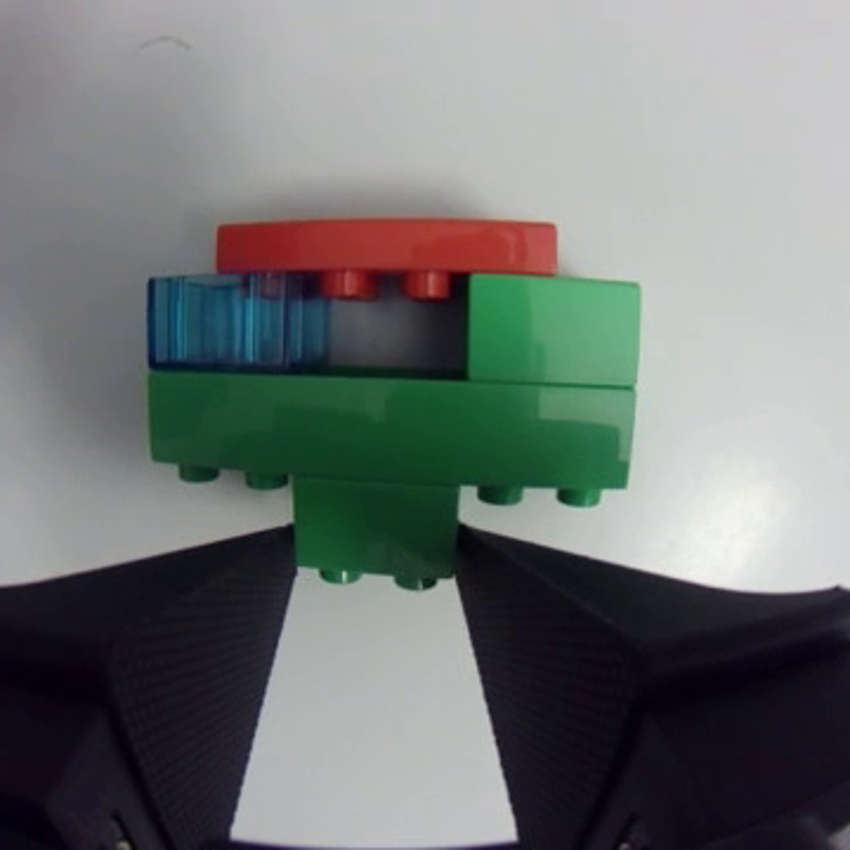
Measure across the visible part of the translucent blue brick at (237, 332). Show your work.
Actual size ~ 1.7 cm
Opposite edges: (237, 275), (237, 367)
Size in the image = 367 - 275 = 92 px
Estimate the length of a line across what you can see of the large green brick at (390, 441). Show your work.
Actual size ~ 1.7 cm
Opposite edges: (389, 480), (392, 378)
Size in the image = sqrt((392 - 389)**2 + (480 - 378)**2) = 102 px
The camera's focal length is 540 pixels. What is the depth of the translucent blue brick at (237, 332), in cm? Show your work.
Distance = focal length * actual size / size in the image = 540 * 1.7 / 92 = 10.0 cm
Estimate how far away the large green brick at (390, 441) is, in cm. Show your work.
Distance = focal length * actual size / size in the image = 540 * 1.7 / 102 = 9.0 cm
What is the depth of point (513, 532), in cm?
12.6
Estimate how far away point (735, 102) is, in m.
0.10
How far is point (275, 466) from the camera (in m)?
0.09
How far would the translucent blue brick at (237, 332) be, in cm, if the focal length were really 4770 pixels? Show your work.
Distance = focal length * actual size / size in the image = 4770 * 1.7 / 92 = 88.1 cm
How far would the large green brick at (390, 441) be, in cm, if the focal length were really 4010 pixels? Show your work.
Distance = focal length * actual size / size in the image = 4010 * 1.7 / 102 = 66.8 cm
